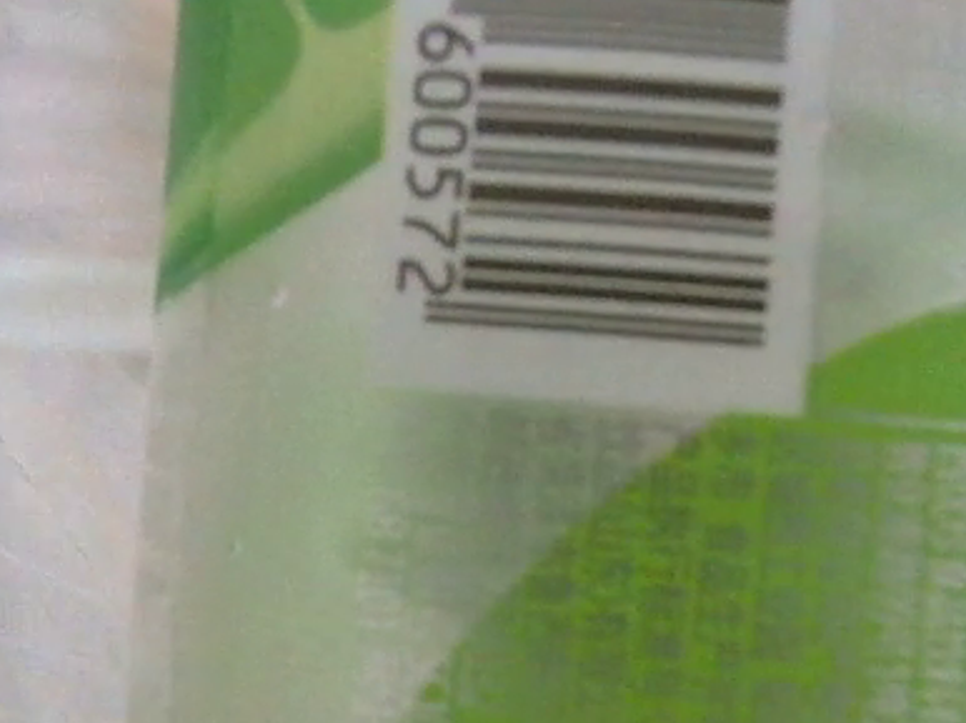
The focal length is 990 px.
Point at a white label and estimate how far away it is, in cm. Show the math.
Pixel: (616, 6)
Edges: (392, 99), (824, 131)
Size in pixels = sqrt((824 - 392)**2 + (131 - 99)**2) = 433 px
Physical size ~ 2.4 cm
Distance = focal length * physical size / size in pixels = 990 * 2.4 / 433 = 5.5 cm
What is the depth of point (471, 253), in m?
0.054
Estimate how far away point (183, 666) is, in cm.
5.5
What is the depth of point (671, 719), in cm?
5.1
